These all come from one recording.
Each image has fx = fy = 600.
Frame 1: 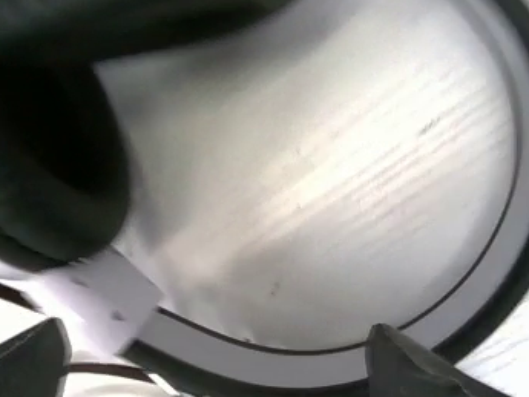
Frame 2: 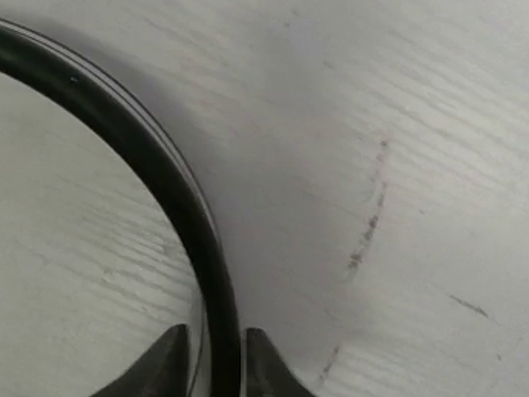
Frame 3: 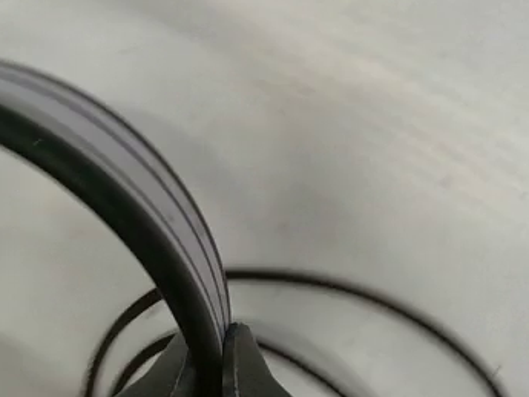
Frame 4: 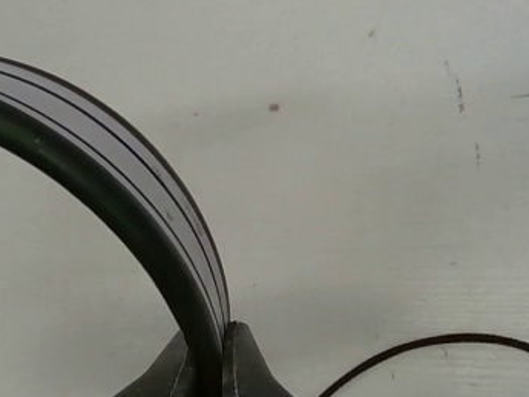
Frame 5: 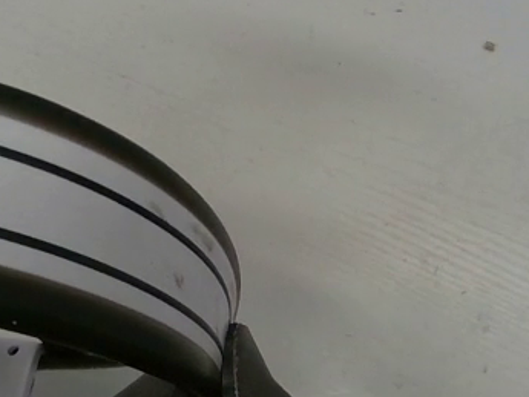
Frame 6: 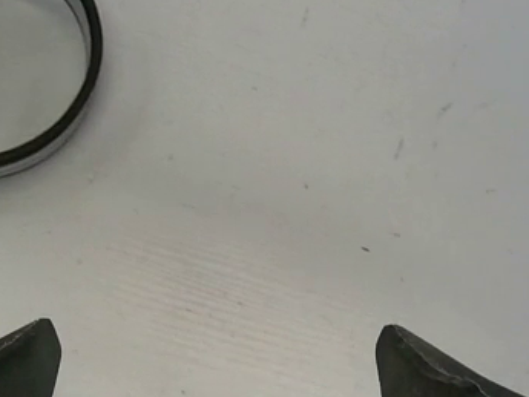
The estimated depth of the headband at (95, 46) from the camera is 33.4 cm.
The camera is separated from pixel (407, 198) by 37.3 cm.
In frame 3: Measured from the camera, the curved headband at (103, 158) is 10.9 cm away.
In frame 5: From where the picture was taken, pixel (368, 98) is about 36.3 cm away.
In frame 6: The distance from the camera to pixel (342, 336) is 34.1 cm.
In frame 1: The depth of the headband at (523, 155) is 19.5 cm.
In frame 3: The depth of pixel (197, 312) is 11.1 cm.
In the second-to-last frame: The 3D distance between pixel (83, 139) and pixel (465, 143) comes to 28.8 cm.
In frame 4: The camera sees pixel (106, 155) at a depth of 10.8 cm.
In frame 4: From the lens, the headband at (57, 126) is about 10.3 cm away.
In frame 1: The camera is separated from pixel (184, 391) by 19.0 cm.
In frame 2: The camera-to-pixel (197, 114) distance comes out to 14.1 cm.
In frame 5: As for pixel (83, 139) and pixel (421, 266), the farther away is pixel (421, 266).
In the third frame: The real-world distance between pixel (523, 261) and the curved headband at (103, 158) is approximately 15.6 cm.
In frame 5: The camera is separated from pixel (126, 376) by 37.3 cm.
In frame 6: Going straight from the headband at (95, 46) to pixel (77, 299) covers 13.8 cm.
